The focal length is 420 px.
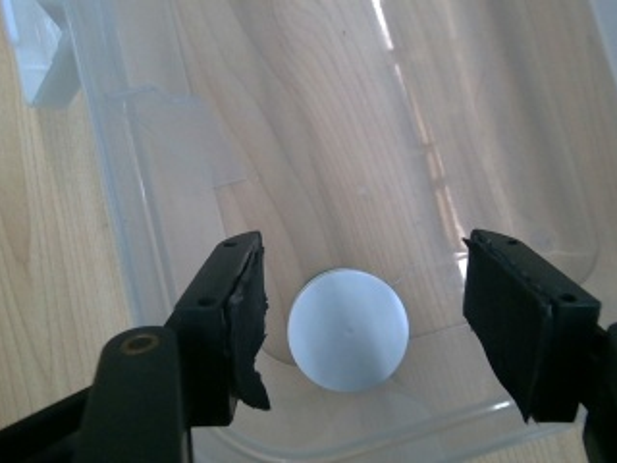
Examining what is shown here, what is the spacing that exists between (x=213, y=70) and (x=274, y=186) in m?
0.064

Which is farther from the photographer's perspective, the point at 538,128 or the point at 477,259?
the point at 538,128

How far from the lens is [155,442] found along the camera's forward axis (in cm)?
5.0

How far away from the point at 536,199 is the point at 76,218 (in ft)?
0.716

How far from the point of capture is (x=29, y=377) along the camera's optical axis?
0.623 ft

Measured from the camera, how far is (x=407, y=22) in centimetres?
20.6

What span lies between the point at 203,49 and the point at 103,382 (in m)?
0.183

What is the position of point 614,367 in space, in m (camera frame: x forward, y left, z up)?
(0.060, -0.046, -0.021)

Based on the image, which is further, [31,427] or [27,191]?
[27,191]

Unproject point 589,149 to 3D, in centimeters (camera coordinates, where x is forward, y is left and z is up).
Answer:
(20.1, -14.0, 4.1)

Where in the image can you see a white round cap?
(349,328)

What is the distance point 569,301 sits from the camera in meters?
0.067

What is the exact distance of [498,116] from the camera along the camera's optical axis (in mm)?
202

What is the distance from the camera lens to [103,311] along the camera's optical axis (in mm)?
193

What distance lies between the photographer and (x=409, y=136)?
20.1cm

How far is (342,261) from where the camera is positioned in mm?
195
